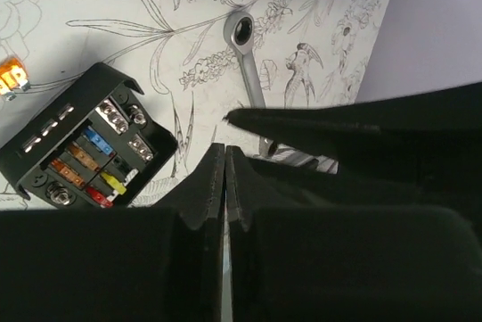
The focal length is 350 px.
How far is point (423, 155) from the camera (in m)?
0.156
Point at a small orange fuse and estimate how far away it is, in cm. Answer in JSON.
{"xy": [8, 77], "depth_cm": 18.5}
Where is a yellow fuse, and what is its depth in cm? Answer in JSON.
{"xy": [107, 177], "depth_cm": 23.2}
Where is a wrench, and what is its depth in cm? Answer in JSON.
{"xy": [240, 23], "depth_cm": 31.6}
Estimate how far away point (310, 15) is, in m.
0.426
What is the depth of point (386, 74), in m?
0.701
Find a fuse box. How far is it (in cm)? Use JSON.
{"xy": [93, 148], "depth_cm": 21.8}
